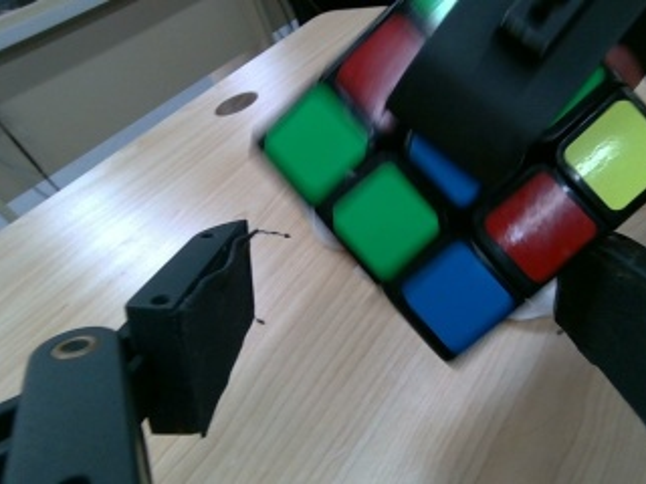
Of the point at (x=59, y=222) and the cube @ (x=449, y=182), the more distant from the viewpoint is the point at (x=59, y=222).
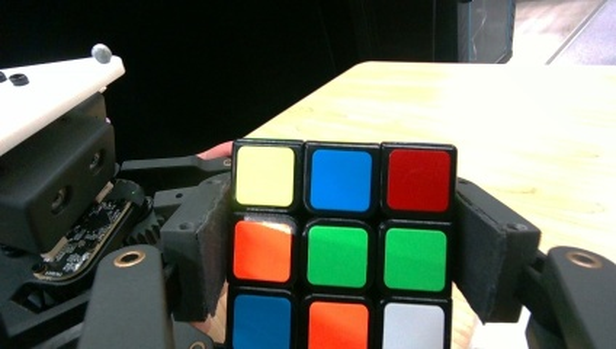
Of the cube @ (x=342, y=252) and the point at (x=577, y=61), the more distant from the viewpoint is the point at (x=577, y=61).
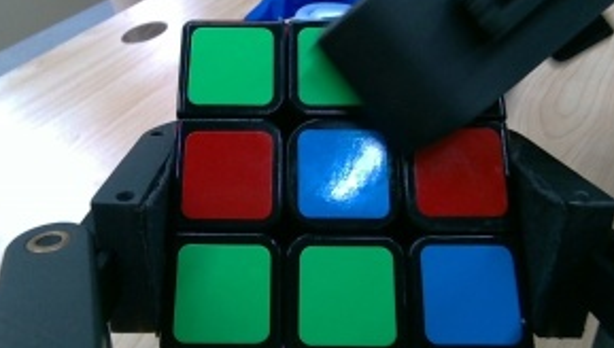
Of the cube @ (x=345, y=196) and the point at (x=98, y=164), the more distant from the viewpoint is the point at (x=98, y=164).
